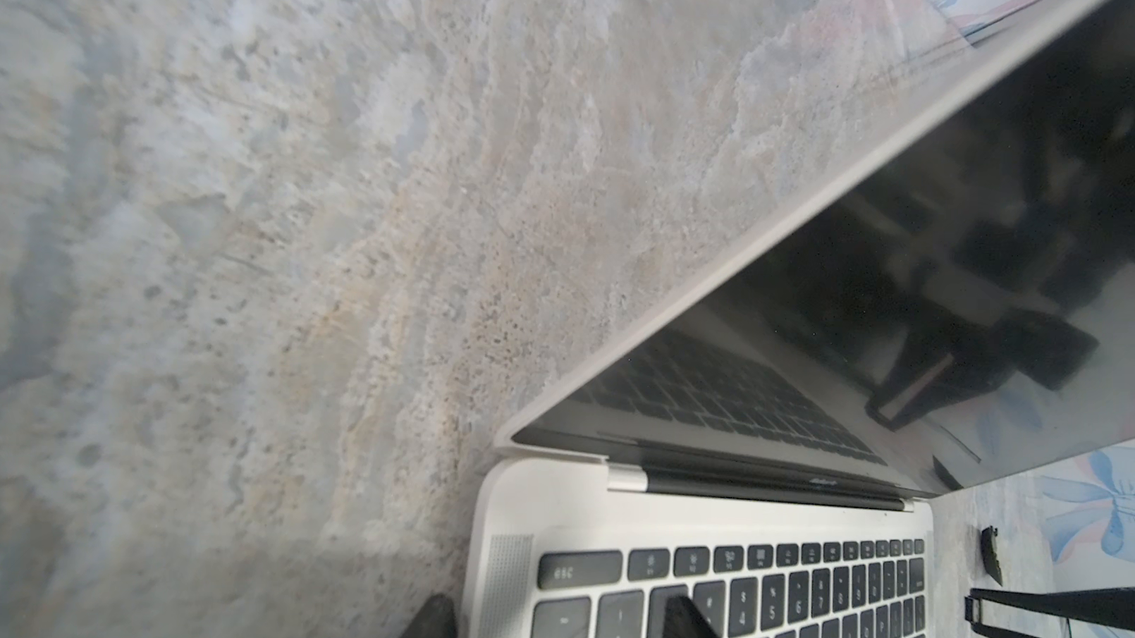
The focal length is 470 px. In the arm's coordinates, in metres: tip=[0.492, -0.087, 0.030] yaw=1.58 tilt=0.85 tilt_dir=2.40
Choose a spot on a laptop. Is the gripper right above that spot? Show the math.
Laptop: at (1044, 195)
Going straight down, the gripper lands at: (541, 601)
Gap right in the picture: about 0.020 m
Gap up in the picture: about 0.063 m
Picture right, in the arm's axes = (cos(yaw), sin(yaw)) = (cos(1.58), sin(1.58)) = (-0.009, 1.000)
Picture up, in the arm's axes = (-sin(yaw), cos(yaw)) = (-1.000, -0.009)
Move = gap right * picture right + gap up * picture up = 0.020 * (-0.009, 1.000) + 0.063 * (-1.000, -0.009) = (-0.063, 0.019) m
Target = tip + move = (0.492, -0.087) + (-0.063, 0.019) = (0.429, -0.068) m
Length of the move = sqrt((-0.063)^2 + 0.019^2) = 0.066 m
Lined up (within 0.02 m)? 0.066 >= 0.02, so no
